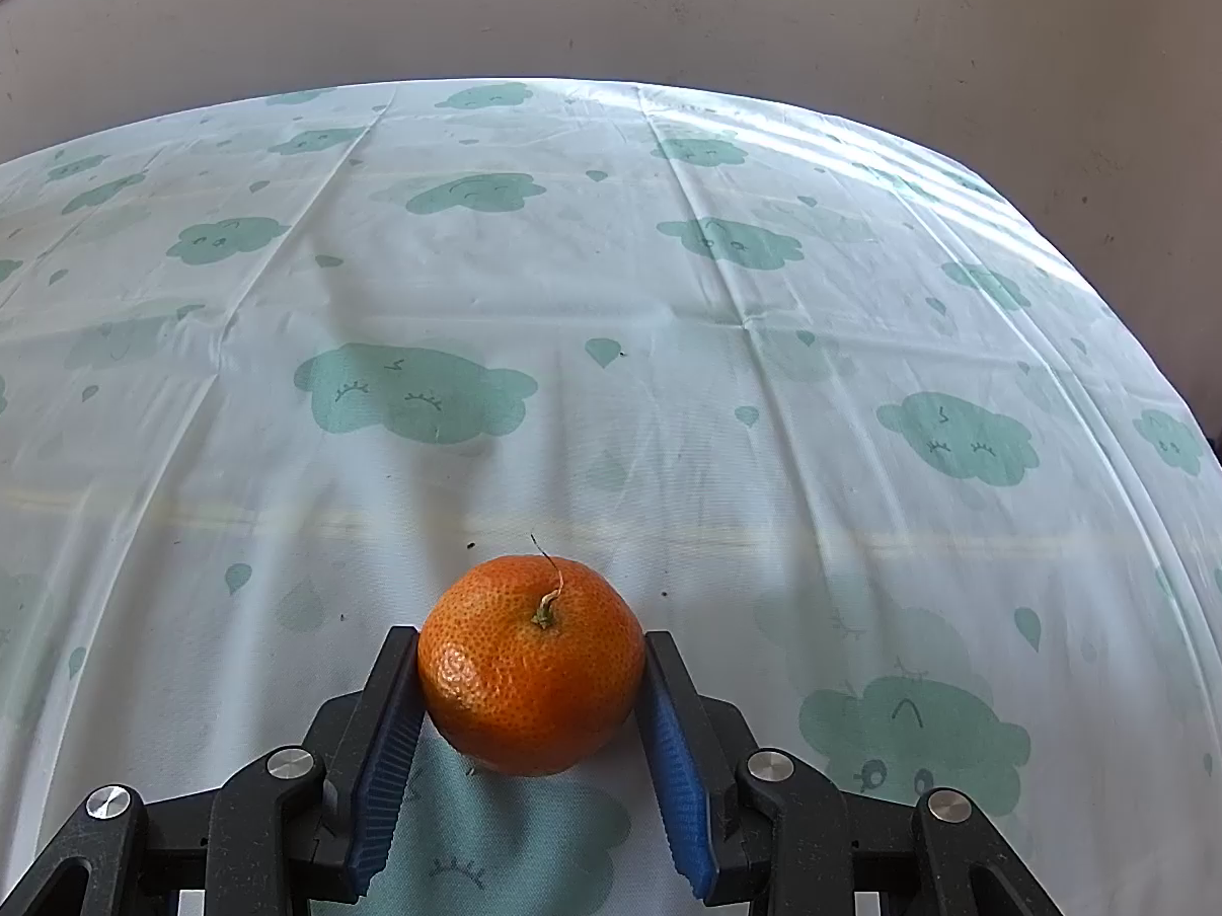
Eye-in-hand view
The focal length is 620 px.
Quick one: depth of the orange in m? Around 0.098 m.
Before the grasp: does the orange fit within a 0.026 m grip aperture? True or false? false
